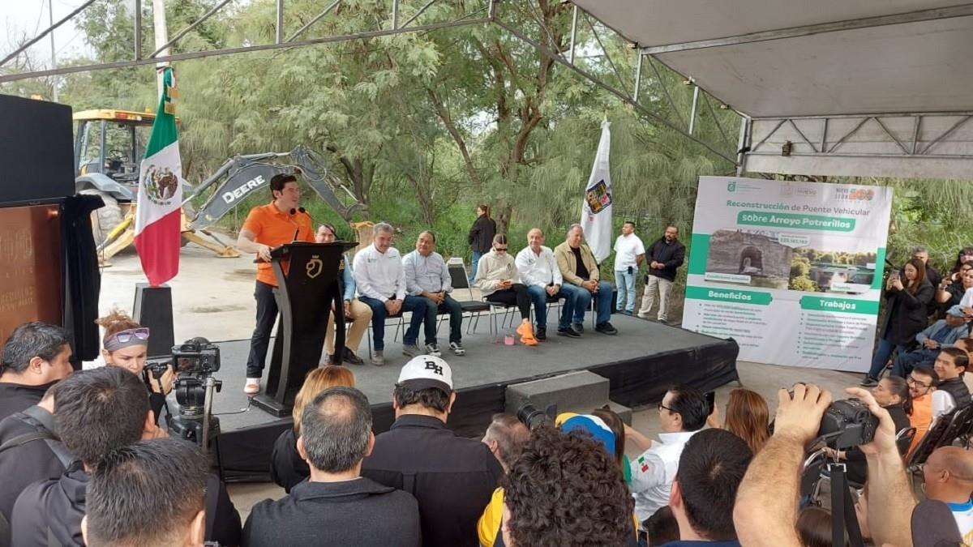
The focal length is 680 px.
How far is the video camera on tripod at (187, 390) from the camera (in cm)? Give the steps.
Opposite edges: (202, 337), (203, 446)
Physical span ~ 38.6 cm
Span in the image = sqrt((203 - 202)**2 + (446 - 337)**2) = 109 px
Distance = focal length * physical span / span in the image = 680 * 38.6 / 109 = 240.8 cm
